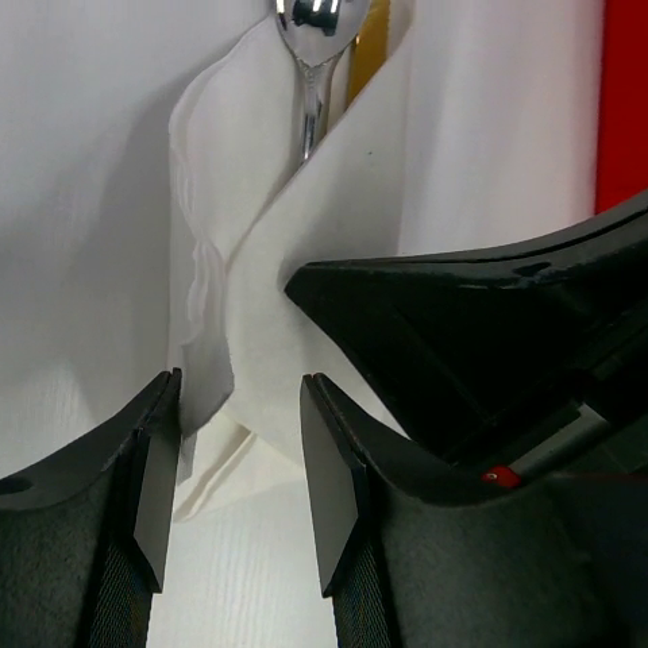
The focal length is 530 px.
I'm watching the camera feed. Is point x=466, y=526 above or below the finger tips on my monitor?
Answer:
below
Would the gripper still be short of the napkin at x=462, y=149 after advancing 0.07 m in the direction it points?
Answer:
yes
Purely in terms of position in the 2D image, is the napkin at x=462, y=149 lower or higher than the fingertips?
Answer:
higher
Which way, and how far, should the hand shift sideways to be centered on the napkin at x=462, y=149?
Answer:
right 107 mm
